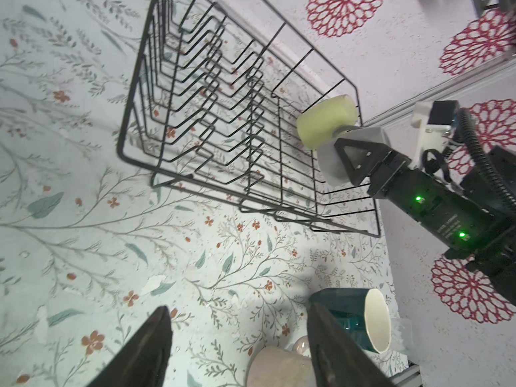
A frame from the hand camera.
> Is the rack seen at (224, 84) positioned less than 90 cm from the arm's fingertips?
Yes.
